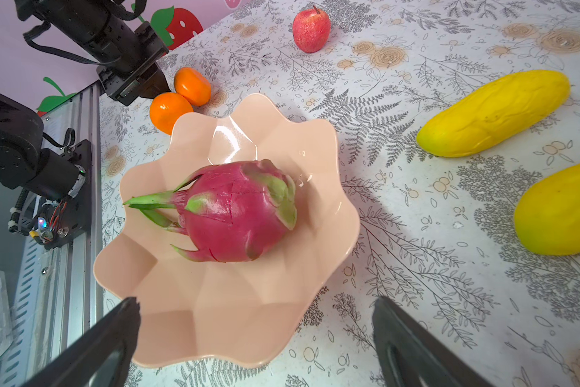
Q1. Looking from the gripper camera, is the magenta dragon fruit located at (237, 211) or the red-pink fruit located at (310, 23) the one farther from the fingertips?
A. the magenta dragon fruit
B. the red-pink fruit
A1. B

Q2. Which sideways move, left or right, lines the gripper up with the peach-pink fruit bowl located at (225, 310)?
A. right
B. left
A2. B

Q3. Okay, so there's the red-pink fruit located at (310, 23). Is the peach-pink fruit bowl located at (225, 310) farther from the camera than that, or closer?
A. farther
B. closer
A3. B

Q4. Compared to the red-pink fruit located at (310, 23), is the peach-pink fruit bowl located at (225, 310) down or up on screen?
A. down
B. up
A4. A

